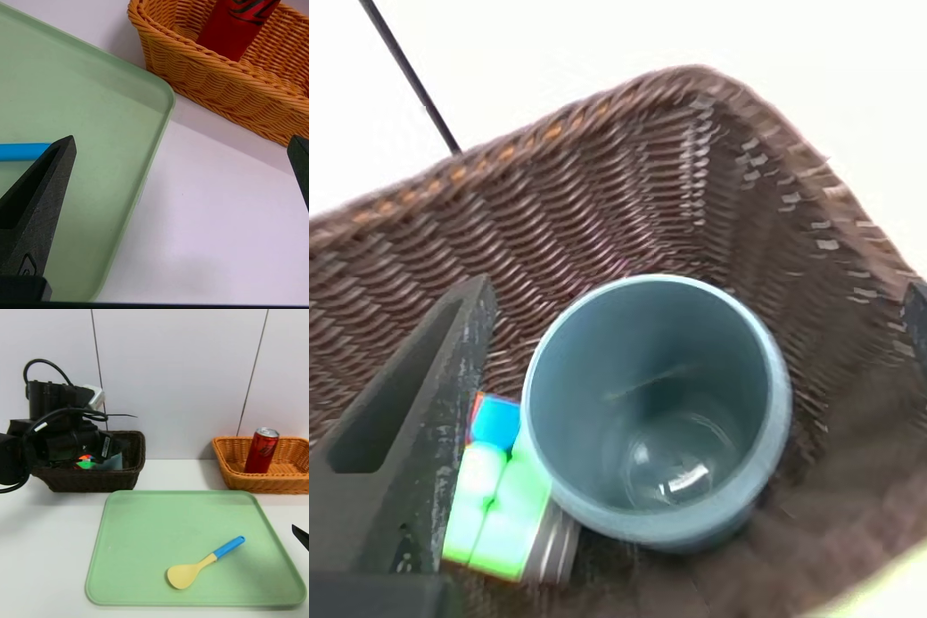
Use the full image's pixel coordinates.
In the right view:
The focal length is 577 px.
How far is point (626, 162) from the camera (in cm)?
25.5
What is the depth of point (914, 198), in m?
0.321
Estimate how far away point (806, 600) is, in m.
0.148
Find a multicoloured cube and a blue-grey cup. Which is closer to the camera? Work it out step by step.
Multicoloured cube: at (490, 517), depth ≈ 19.1 cm
Blue-grey cup: at (654, 410), depth ≈ 25.2 cm
Compare the depths: 19.1 < 25.2
Closer to the camera: multicoloured cube
